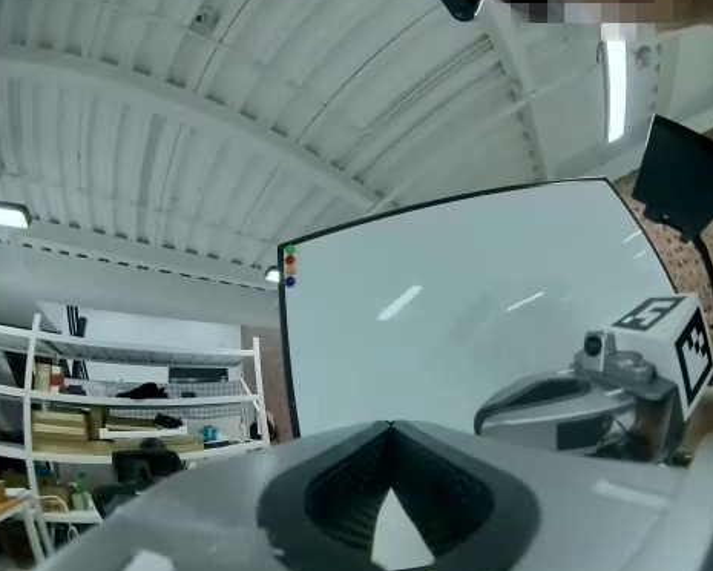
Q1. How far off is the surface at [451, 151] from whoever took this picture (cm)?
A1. 157 cm

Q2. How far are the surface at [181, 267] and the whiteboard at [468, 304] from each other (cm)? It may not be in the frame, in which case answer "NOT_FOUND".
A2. 257 cm

